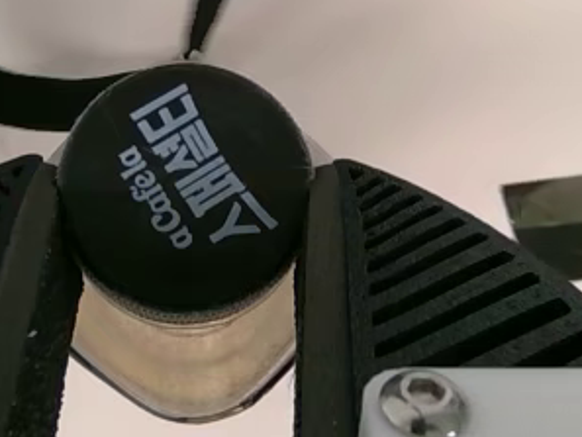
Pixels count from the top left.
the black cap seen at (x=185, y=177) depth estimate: 4.6in.
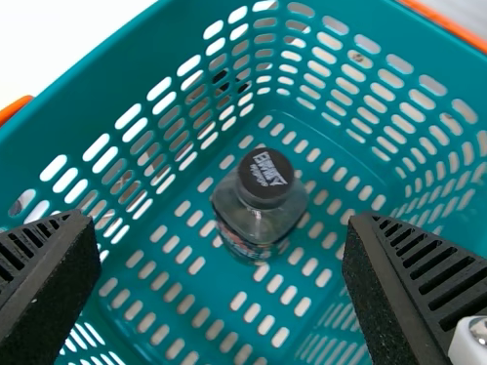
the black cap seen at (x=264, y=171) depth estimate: 10.0in.
